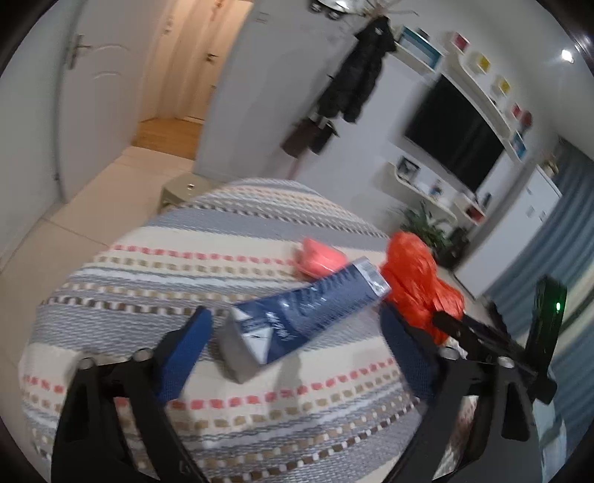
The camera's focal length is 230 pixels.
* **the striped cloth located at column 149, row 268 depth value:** 6 inches
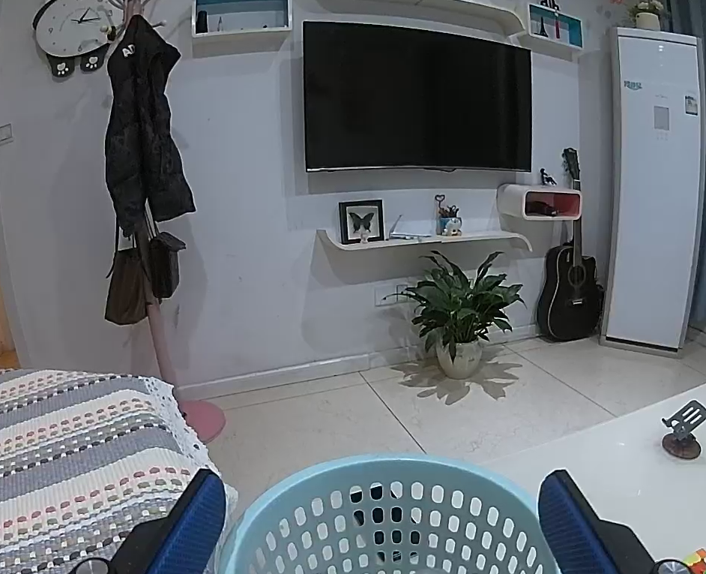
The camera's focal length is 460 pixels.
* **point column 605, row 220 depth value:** 92 inches
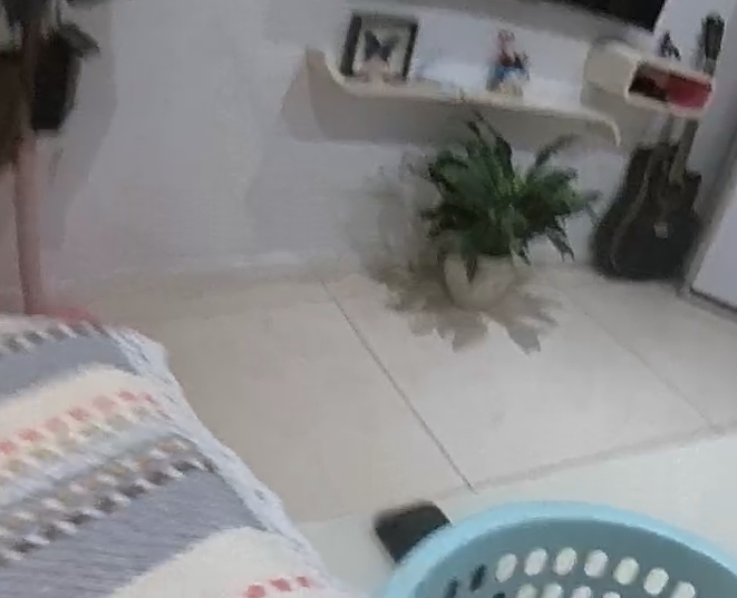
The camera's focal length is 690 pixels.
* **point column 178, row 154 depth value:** 66 inches
